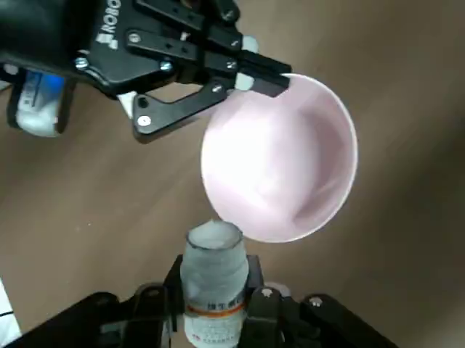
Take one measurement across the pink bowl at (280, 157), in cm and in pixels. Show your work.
Physical size ~ 11.9 cm
Edge pixels: (204, 185), (355, 136)
Apparent size = sqrt((355 - 204)**2 + (185 - 136)**2) = 159 px
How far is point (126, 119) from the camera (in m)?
0.533
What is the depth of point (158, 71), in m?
0.152
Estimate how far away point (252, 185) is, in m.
0.248
